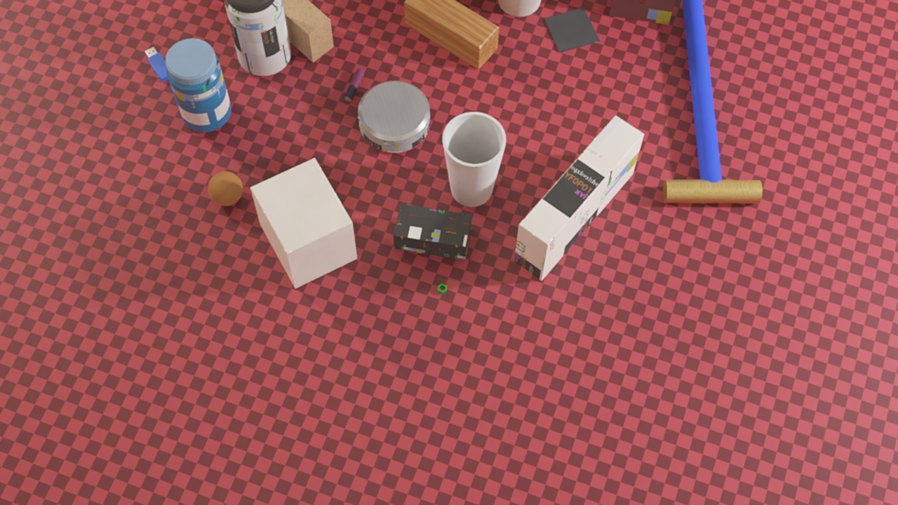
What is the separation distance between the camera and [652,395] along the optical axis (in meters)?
1.356

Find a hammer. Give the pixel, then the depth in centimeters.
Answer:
(706, 129), 147.7 centimeters

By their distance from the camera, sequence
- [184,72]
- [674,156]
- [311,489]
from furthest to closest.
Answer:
[674,156], [184,72], [311,489]

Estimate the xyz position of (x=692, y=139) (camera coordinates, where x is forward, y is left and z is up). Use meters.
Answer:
(1.500, -0.293, 0.136)

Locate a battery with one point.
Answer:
(354, 85)

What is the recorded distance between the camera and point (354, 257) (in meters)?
1.418

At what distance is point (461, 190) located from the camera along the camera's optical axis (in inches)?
55.88

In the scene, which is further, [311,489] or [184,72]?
[184,72]

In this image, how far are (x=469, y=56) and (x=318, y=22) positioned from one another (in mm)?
188

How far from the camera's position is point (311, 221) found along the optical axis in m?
1.345

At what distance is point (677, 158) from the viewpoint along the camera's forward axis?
1.488 metres

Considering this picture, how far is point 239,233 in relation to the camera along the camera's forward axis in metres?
1.438

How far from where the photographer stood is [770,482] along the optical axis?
1314mm

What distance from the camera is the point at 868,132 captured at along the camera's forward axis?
4.943ft

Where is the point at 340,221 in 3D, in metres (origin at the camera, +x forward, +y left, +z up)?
(1.345, 0.117, 0.033)

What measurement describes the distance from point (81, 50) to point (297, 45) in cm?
27.0

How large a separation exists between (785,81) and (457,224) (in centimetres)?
46.4

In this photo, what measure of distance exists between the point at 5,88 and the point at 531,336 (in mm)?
711

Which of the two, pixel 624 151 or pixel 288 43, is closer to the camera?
pixel 624 151
